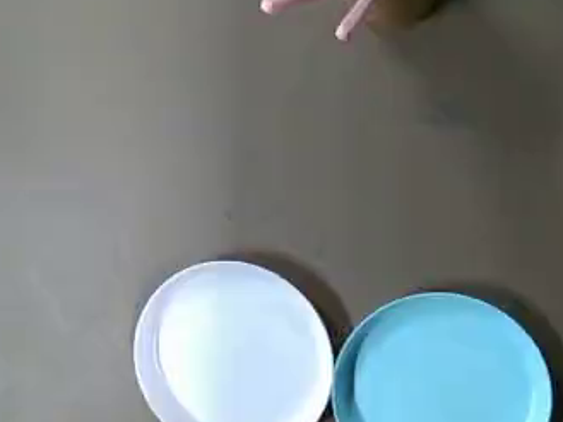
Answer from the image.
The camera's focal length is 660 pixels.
- range to the point at (490, 289): 53.7 centimetres
- the point at (432, 200) depth: 54.3 centimetres
- d(the point at (432, 200), the point at (257, 17)): 20.9 centimetres
- the point at (171, 183) depth from viewpoint: 60.1 centimetres
